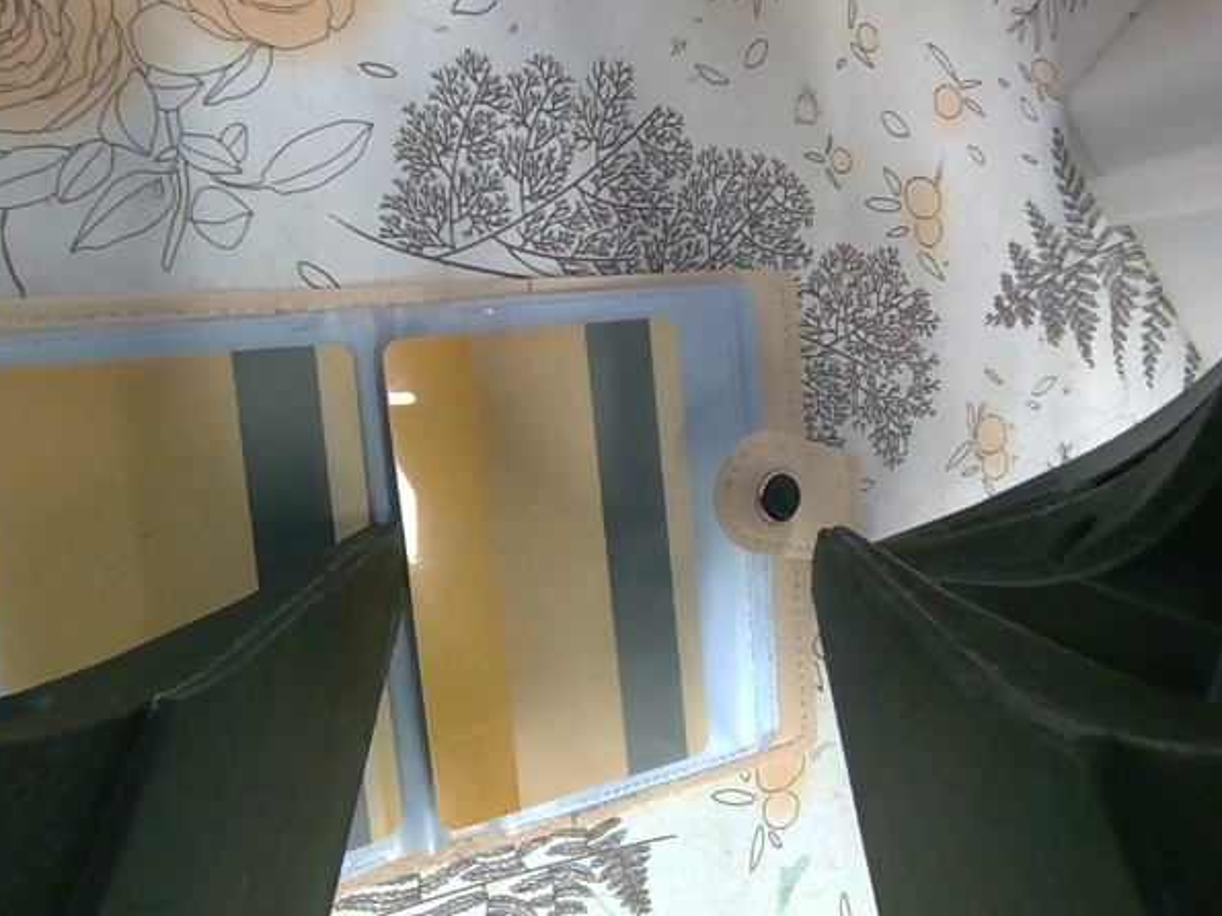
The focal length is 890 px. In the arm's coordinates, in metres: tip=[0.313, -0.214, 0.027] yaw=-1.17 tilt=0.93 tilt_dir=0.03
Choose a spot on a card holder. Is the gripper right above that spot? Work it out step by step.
Card holder: at (128, 448)
Going straight down, the gripper lands at: (562, 527)
Error right in the picture ≈ -0.073 m
Error up in the picture ≈ 0.016 m
Picture right, in the arm's axes = (cos(yaw), sin(yaw)) = (cos(-1.17), sin(-1.17)) = (0.390, -0.921)
Picture up, in the arm's axes = (-sin(yaw), cos(yaw)) = (0.921, 0.390)
Move = error right × picture right + error up × picture up = -0.073 × (0.390, -0.921) + 0.016 × (0.921, 0.390) = (-0.014, 0.073) m
New position = tip + move = (0.313, -0.214) + (-0.014, 0.073) = (0.299, -0.141) m
Distance to move = √((-0.014)² + 0.073²) = 0.074 m
Lined up (within 0.02 m)? 0.074 ≥ 0.02, so no
